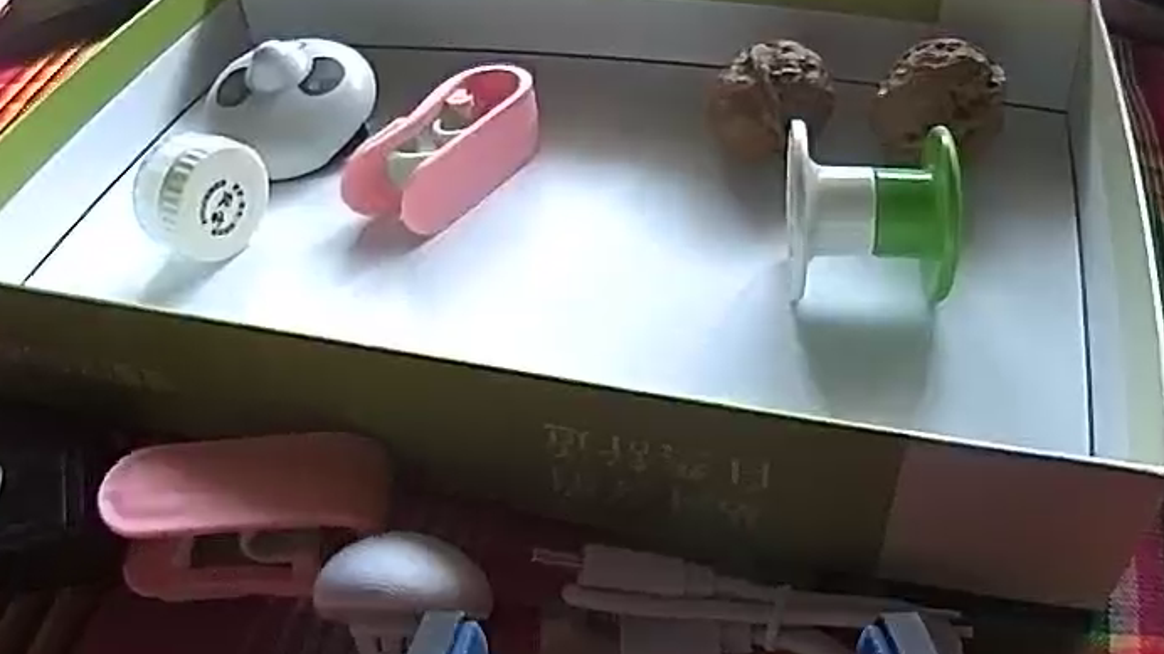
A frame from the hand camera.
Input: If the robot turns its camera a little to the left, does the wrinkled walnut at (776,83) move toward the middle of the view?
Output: no
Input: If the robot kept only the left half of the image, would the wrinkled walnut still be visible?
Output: no
